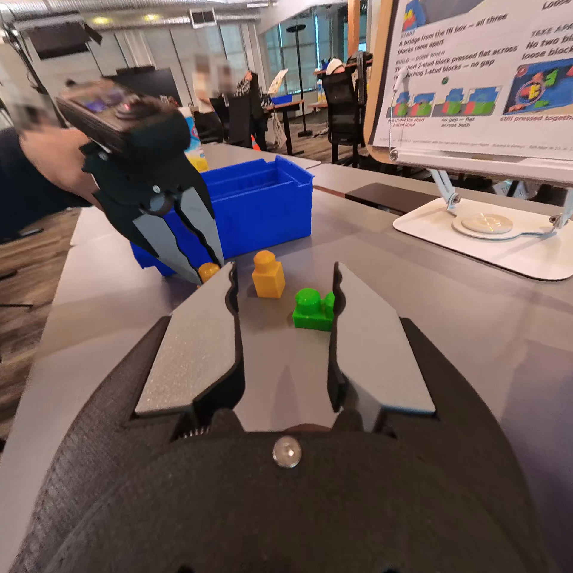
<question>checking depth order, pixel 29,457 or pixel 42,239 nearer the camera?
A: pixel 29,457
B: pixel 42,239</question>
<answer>A</answer>
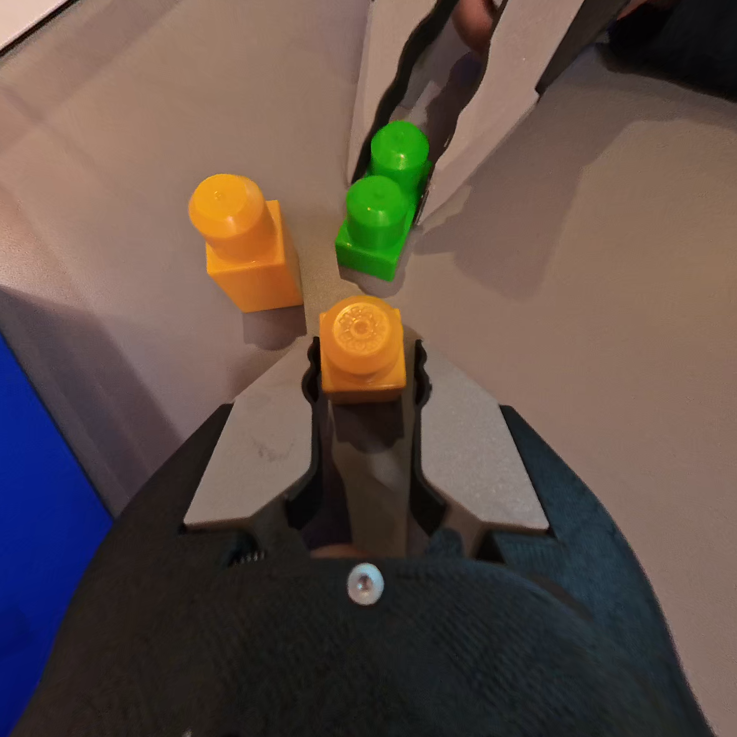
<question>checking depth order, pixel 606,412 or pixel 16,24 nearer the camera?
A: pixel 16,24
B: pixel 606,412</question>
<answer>B</answer>
